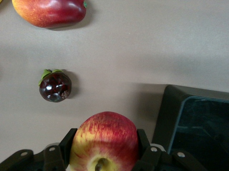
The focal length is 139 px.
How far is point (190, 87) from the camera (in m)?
0.296
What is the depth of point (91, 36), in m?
0.274
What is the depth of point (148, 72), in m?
0.289
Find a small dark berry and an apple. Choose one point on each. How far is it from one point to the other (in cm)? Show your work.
Small dark berry: pixel (54, 86), depth ≈ 25.1 cm
Apple: pixel (104, 141), depth ≈ 11.5 cm
Offset in the image plane ≈ 11.1 cm
Depth offset = 25.1 - 11.5 = 13.6 cm
Straight-line distance = √(offset in the image plane² + depth offset²) = √(11.1² + 13.6²) = 17.6 cm
